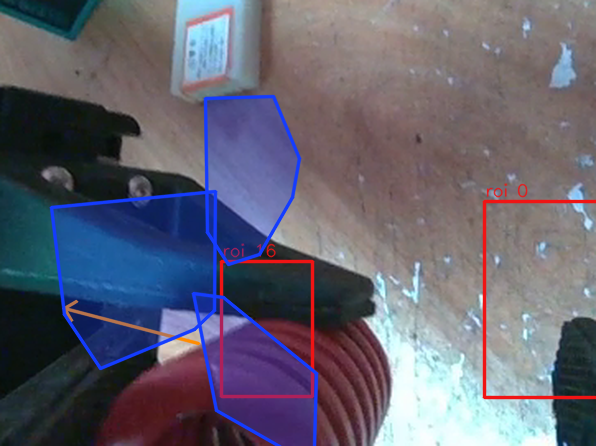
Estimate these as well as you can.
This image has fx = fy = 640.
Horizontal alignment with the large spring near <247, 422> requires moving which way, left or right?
left
